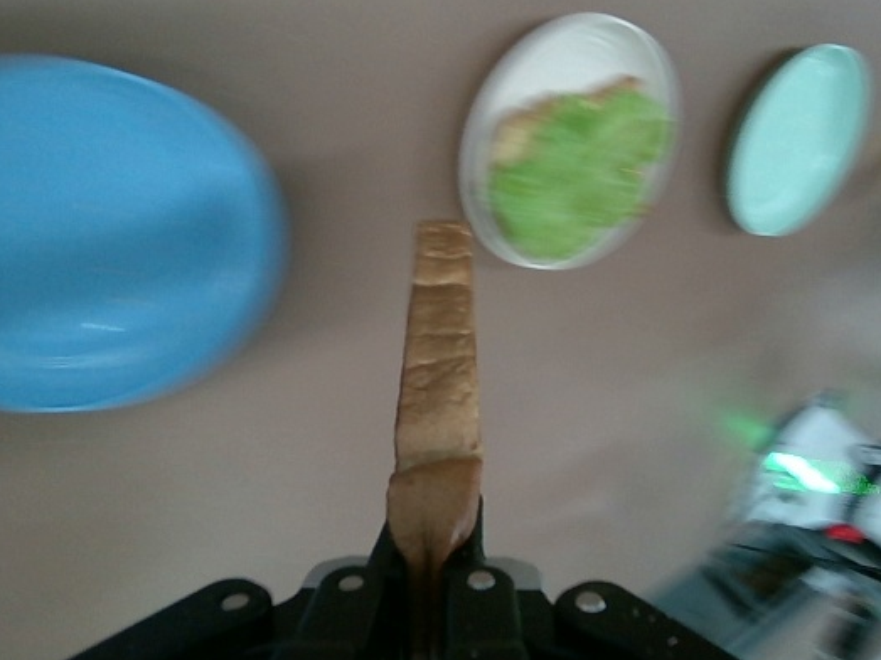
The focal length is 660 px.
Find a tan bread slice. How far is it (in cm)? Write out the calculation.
Position in the image: (433, 490)
Opposite edges: (396, 447), (480, 456)
Apparent size = sqrt((480 - 396)^2 + (456 - 447)^2) = 84 px
True size: about 1.8 cm
Depth = focal length * true size / apparent size = 660 * 1.8 / 84 = 14.1 cm
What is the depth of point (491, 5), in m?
0.442
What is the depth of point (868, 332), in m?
1.100
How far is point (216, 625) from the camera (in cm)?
10.3
